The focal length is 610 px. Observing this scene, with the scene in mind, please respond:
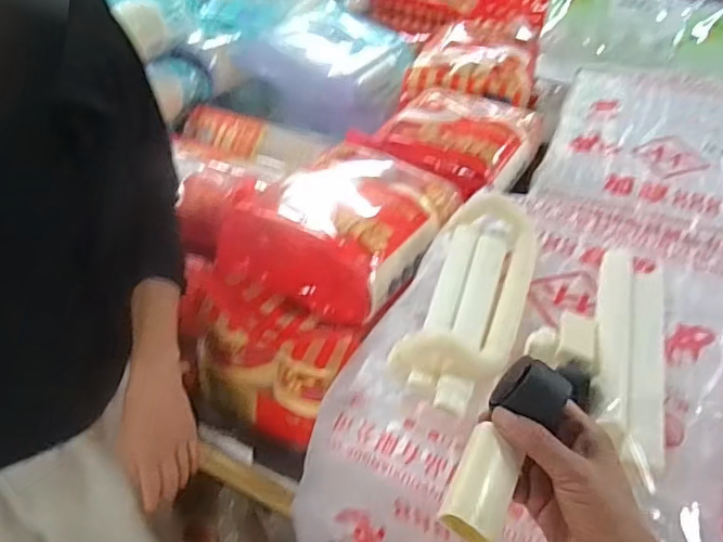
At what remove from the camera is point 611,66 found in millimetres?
1150

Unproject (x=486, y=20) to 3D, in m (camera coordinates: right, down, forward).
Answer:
(0.344, -0.693, 1.678)

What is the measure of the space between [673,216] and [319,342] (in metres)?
0.508

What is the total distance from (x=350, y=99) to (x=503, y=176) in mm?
467

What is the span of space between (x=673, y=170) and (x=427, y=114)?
390 millimetres

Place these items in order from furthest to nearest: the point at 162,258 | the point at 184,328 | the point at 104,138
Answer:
the point at 184,328, the point at 162,258, the point at 104,138

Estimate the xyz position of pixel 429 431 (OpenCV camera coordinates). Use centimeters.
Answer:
(6.6, 15.5, 58.4)

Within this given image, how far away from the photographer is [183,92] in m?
1.270

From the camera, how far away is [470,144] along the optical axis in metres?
0.947

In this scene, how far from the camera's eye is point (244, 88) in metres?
1.384

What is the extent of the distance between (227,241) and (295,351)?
0.597ft

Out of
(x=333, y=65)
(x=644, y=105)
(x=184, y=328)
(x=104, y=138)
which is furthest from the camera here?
(x=333, y=65)

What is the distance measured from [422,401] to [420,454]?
2.14 inches

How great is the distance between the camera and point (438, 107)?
1051 mm

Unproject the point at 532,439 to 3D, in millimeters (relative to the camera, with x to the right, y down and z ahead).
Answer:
(105, 104, 374)

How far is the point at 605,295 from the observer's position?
0.681 meters

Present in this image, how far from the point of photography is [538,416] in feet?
1.239

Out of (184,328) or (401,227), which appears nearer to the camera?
(401,227)

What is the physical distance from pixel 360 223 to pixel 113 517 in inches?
19.97

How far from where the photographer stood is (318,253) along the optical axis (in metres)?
0.750

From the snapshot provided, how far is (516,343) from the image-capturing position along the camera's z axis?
637 millimetres

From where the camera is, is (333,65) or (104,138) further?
(333,65)

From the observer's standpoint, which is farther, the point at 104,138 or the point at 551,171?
the point at 551,171
